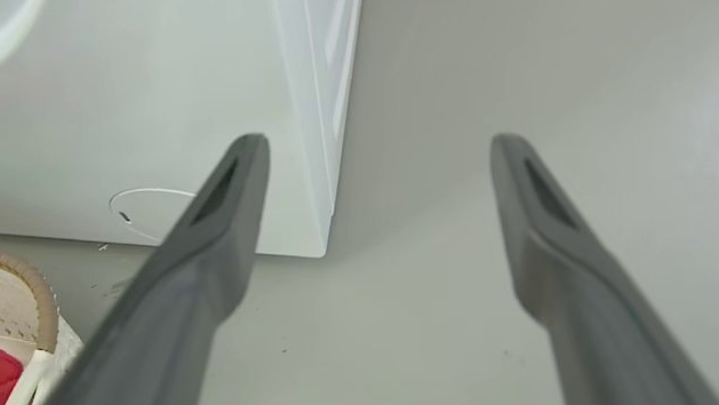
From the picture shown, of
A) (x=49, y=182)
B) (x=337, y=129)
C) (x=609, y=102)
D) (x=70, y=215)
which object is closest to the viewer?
(x=49, y=182)

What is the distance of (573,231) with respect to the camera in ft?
0.295

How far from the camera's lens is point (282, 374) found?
0.499 meters

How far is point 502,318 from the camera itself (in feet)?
1.689

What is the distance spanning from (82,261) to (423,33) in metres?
0.463

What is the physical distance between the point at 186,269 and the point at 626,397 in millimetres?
59

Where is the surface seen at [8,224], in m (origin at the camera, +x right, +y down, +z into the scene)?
(-0.314, 0.019, 0.512)

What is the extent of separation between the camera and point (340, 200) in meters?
0.580

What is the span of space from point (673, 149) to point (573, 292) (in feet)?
1.982

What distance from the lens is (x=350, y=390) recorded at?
0.491 meters

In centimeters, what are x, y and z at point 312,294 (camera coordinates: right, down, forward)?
(-4.3, 8.2, 53.2)

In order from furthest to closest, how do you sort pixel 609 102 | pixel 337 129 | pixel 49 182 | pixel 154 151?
1. pixel 609 102
2. pixel 337 129
3. pixel 49 182
4. pixel 154 151

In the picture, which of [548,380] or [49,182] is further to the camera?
[548,380]

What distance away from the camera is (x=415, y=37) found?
695 millimetres

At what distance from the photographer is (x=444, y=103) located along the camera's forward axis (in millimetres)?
639

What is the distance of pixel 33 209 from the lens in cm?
48.0

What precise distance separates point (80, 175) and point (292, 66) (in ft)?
0.682

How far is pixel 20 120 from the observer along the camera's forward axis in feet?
1.186

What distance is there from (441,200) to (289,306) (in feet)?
0.593

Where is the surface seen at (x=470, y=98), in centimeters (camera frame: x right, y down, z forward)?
(12.8, -12.1, 64.1)

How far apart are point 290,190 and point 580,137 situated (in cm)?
35.6

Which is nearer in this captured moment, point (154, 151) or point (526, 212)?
point (526, 212)

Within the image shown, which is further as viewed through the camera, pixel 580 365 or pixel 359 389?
pixel 359 389
